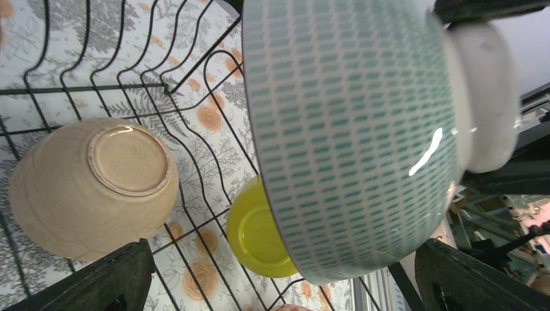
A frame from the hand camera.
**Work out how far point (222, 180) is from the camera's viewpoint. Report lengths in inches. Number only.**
14.4

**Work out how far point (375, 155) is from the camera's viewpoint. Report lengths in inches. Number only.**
2.4

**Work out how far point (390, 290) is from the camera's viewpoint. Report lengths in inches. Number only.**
20.7

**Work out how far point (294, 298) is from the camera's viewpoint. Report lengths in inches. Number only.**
14.3

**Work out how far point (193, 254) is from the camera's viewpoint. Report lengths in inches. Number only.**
11.6

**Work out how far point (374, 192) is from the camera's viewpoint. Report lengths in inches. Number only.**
2.5

